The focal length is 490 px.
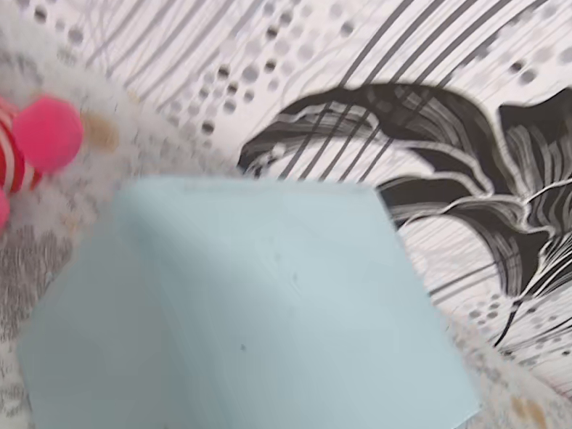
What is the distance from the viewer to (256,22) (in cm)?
41.3

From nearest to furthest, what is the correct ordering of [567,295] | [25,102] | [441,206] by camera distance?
[25,102] → [441,206] → [567,295]

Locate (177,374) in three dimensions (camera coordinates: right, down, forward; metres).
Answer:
(-0.038, 0.052, 0.164)

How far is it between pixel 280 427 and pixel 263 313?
0.130 feet

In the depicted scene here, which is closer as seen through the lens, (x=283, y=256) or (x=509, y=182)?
(x=283, y=256)

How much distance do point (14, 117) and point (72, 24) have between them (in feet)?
0.541

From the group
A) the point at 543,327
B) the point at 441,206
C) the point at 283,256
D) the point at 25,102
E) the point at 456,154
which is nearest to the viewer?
the point at 283,256

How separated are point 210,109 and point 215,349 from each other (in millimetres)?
331

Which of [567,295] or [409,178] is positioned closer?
[409,178]

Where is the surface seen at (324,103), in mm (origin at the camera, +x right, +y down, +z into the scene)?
(33, -95, 460)

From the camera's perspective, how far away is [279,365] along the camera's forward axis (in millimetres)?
181

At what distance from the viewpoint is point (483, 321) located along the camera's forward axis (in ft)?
2.144

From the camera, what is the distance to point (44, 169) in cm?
28.8

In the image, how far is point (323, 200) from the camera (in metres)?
0.255

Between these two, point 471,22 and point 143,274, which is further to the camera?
point 471,22

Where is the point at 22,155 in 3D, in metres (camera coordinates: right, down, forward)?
(-0.157, -0.033, 0.278)

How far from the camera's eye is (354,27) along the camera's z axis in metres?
0.416

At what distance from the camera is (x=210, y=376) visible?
16.3 centimetres

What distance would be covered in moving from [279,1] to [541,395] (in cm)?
58.8

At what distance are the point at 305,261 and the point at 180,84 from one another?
0.284 m

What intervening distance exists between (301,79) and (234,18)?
77mm

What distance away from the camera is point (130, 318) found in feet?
0.607

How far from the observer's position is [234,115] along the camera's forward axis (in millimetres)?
469
